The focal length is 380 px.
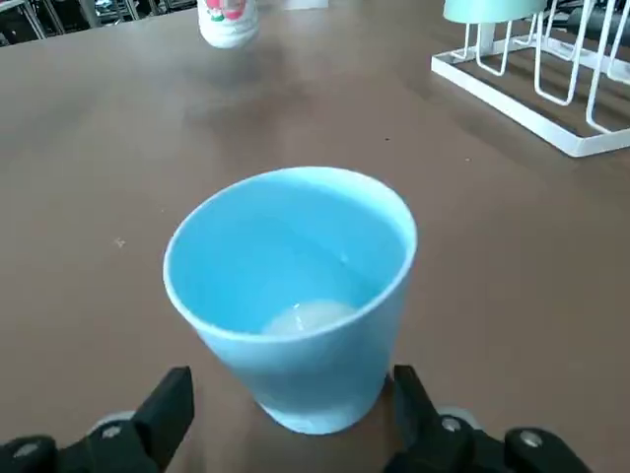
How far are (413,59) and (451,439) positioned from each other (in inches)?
18.53

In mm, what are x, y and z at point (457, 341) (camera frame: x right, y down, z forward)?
(65, 48, 173)

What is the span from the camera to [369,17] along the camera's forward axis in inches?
26.13

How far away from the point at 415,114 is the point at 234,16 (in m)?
0.196

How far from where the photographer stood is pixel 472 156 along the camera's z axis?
28.8 cm

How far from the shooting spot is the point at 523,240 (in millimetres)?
215

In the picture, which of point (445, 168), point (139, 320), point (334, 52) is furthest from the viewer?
point (334, 52)

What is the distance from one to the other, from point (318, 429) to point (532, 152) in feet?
0.825

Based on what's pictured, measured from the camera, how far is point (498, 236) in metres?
0.220

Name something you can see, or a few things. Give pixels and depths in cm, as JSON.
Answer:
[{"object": "cup", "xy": [294, 296], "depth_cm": 17.7}]

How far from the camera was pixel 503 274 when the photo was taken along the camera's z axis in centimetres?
19.9

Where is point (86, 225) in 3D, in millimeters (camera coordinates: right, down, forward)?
(-172, -8, 286)

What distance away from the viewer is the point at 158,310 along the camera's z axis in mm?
211

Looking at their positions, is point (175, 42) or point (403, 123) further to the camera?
point (175, 42)

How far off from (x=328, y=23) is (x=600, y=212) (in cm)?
59.4

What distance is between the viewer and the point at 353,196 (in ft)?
0.452

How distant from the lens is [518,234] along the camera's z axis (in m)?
0.220

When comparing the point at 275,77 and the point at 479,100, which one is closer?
the point at 479,100
